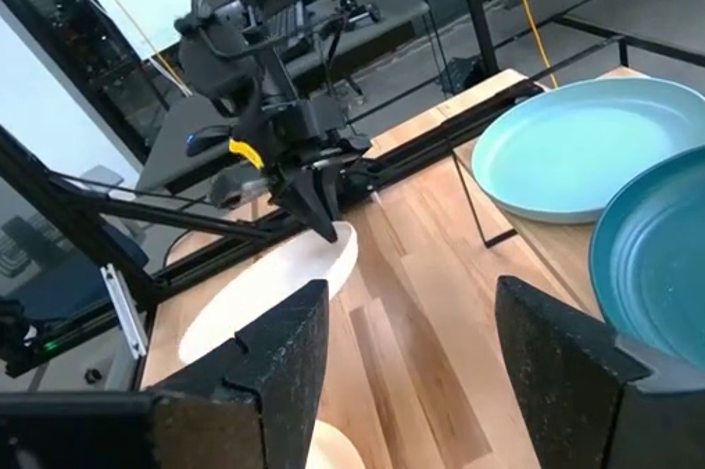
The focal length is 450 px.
Need to know: does aligning with the light teal plate located at column 561, row 151 require a leftward move of the jaws? (Y/N) N
teleop check: sideways distance from claw to the dark teal plate located at column 700, row 240 in mm? Use signs: + is right. 196
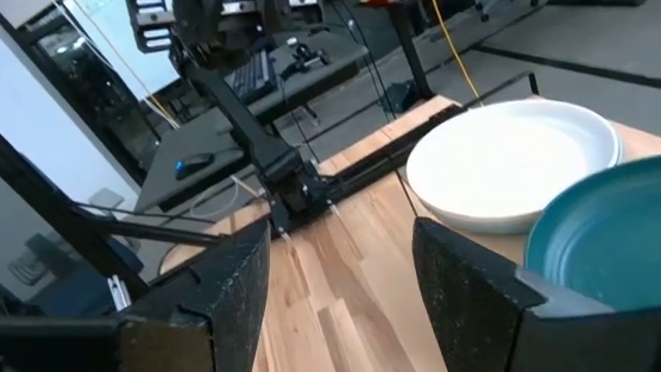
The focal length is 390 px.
Need to know: does aligning with the dark teal plate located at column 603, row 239 require a leftward move of the jaws? (Y/N) N
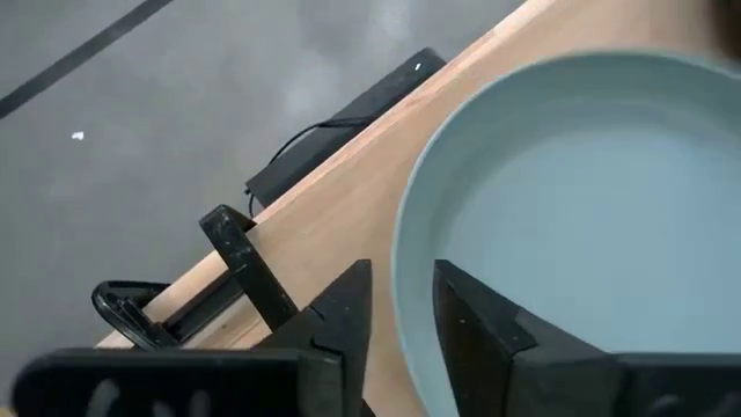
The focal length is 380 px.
Need to know: does aligning with the light teal plate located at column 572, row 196 require a leftward move of the jaws? (Y/N) N
